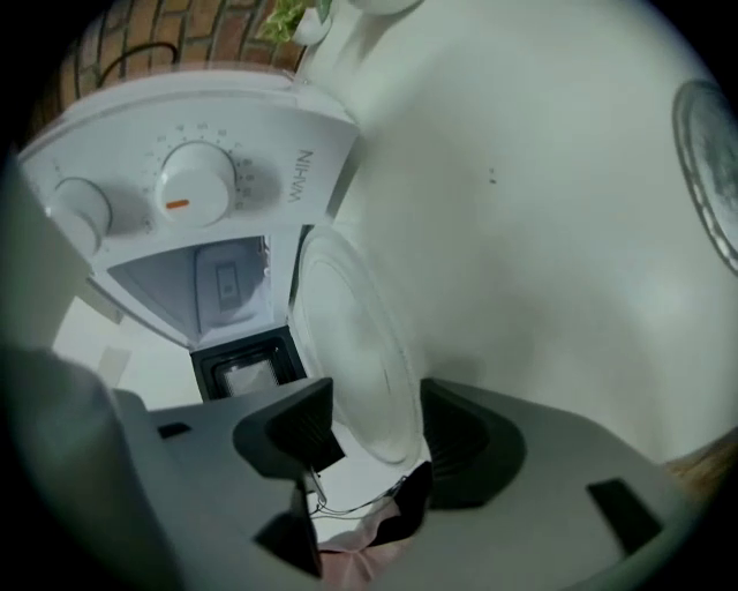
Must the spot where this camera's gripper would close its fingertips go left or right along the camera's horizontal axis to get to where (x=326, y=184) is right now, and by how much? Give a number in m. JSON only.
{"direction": "left", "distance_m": 0.025}

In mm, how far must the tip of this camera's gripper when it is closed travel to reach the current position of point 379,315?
45

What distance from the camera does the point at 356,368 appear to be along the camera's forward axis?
177 millimetres

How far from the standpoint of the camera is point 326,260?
174 mm

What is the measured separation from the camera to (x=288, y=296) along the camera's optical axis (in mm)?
299

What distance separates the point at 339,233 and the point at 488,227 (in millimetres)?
118

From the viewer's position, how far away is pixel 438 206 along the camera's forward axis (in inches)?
2.93

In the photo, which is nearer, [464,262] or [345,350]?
[464,262]

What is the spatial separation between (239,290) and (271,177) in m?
0.426

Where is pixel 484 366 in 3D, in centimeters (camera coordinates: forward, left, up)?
(7.2, -5.3, -3.4)

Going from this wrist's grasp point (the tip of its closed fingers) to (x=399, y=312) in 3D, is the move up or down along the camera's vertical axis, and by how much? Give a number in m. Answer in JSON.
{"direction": "up", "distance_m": 0.042}

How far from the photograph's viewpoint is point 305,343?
33.8 centimetres

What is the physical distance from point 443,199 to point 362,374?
16.5 centimetres

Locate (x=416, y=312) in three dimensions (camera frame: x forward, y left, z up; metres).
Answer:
(0.101, -0.025, -0.010)

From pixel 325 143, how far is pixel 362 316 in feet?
0.410

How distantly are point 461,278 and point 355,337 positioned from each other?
0.116 meters

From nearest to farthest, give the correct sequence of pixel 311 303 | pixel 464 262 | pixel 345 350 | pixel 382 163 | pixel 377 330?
pixel 464 262
pixel 382 163
pixel 377 330
pixel 345 350
pixel 311 303

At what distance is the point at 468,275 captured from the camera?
72 mm

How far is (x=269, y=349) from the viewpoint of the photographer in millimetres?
363

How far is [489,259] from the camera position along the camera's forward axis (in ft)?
0.206

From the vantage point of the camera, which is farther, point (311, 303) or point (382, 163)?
point (311, 303)

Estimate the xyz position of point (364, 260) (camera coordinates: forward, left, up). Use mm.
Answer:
(128, 7, 26)

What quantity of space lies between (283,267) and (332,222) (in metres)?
0.114

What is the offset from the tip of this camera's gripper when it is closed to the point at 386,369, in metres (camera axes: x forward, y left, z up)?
(0.029, -0.017, -0.008)

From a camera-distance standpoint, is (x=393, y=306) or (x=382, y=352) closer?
(x=393, y=306)

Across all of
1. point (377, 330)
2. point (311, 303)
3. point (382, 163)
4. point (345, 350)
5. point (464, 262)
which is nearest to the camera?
point (464, 262)

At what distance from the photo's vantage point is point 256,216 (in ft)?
0.317
